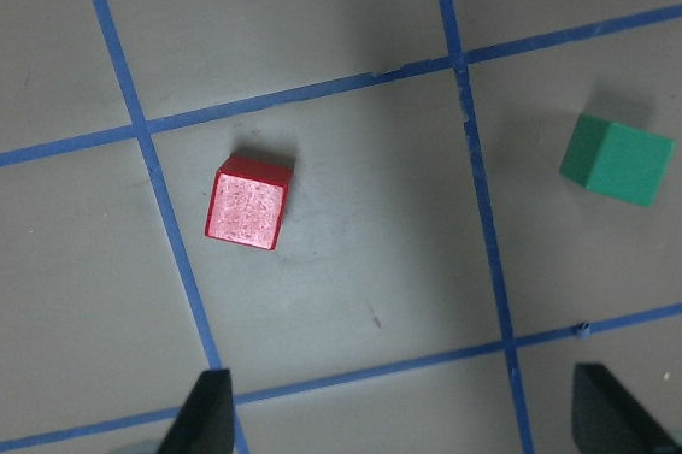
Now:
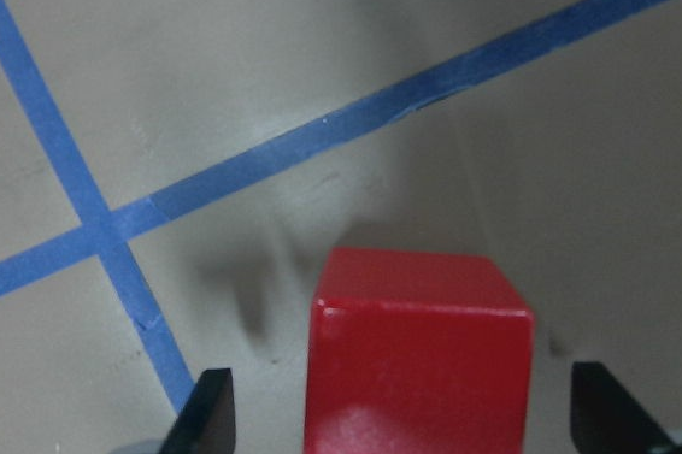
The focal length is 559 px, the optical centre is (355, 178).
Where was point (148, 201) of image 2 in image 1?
[162, 120]
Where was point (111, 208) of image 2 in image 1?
[146, 119]
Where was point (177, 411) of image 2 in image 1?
[159, 207]
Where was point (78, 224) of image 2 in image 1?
[130, 123]
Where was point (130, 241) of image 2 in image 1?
[152, 134]
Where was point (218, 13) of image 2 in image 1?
[204, 51]
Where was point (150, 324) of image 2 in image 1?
[154, 170]
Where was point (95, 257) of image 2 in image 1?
[135, 138]
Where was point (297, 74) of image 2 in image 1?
[232, 81]
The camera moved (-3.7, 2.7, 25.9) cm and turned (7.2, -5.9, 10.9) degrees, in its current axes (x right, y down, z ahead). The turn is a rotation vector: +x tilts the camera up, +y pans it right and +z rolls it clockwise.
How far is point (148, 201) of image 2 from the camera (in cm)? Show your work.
Match in image 1: (162, 120)
Lens distortion: small
Corrected for the turn = (162, 120) rotated by (-7.2, 5.9, -10.9) degrees = (224, 222)
Disparity in x = 224 - 148 = 76 px
Pixels from centre = 224 - 355 = -131 px
Depth = (focal length * move right - pixels from centre * move ahead) / disparity = (559 * (-3.7) - (-131) * 25.9) / 76 = (-2068.3 - (-3392.9)) / 76 = 1324.6 / 76 = 17.4 cm
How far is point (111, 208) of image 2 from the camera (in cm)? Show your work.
Match in image 1: (146, 119)
Lens distortion: small
Corrected for the turn = (146, 119) rotated by (-7.2, 5.9, -10.9) degrees = (209, 224)
Disparity in x = 209 - 111 = 98 px
Pixels from centre = 209 - 355 = -146 px
Depth = (focal length * move right - pixels from centre * move ahead) / disparity = (559 * (-3.7) - (-146) * 25.9) / 98 = (-2068.3 - (-3781.4)) / 98 = 1713.1 / 98 = 17.5 cm
